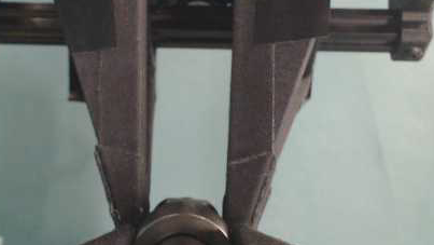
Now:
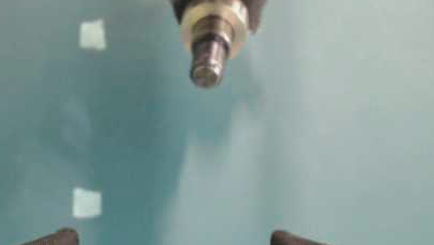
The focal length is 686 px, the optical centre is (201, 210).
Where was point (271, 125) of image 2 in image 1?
out of view
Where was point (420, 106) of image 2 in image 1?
out of view
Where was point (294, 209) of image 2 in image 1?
out of view
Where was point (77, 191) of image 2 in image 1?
out of view
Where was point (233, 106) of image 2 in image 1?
out of view
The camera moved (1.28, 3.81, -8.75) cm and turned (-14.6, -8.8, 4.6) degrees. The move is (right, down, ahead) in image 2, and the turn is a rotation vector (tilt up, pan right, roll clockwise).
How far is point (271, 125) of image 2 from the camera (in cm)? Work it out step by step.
Same point in image 1: out of view, so can't triangulate
Estimated depth ~ 30.6 cm
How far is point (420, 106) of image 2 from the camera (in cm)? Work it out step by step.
Same point in image 1: out of view, so can't triangulate
Estimated depth ~ 32.2 cm
